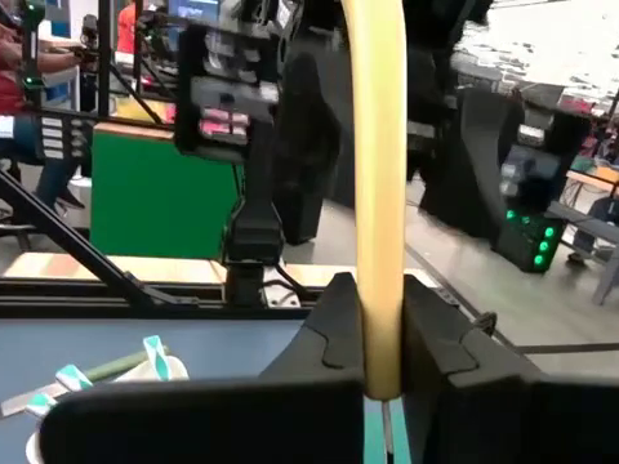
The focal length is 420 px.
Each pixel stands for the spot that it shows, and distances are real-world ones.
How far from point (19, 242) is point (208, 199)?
1081mm

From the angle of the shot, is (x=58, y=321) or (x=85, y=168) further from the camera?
(x=85, y=168)

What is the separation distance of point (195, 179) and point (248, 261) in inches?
50.54

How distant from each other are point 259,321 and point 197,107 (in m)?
0.492

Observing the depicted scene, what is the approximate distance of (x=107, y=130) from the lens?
1729 mm

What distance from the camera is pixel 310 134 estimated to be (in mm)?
168

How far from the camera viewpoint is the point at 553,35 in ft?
13.806

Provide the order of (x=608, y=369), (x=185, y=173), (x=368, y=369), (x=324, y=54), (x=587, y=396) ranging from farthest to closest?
(x=608, y=369) → (x=185, y=173) → (x=324, y=54) → (x=368, y=369) → (x=587, y=396)

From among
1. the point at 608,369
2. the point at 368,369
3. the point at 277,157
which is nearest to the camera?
the point at 368,369

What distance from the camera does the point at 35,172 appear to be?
2.247 metres

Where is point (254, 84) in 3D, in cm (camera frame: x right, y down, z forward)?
(-2.3, -6.2, 17.6)

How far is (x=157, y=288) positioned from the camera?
0.642 metres

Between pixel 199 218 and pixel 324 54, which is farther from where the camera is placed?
pixel 199 218

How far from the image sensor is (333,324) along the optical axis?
0.252 ft

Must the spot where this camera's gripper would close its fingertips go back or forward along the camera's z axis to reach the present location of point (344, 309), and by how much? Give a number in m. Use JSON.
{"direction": "back", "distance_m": 0.026}

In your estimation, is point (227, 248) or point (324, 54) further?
point (227, 248)

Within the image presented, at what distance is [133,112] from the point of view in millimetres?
2112

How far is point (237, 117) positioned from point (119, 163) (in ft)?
5.748

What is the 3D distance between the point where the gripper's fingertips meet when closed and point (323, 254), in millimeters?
2875

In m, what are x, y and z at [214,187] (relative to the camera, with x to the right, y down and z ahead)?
(-0.402, -0.191, 1.816)

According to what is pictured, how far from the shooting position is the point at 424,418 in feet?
0.218

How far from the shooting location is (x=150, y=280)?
2.174 ft

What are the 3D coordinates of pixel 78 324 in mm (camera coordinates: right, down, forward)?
(-303, 121, 564)

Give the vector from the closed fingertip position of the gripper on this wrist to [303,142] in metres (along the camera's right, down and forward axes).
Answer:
(-0.018, -0.054, 0.060)

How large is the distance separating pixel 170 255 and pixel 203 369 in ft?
4.776

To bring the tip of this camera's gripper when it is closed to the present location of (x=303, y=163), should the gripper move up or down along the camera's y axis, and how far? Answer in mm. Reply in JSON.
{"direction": "up", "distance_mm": 46}

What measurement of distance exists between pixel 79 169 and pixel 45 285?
5.100 ft
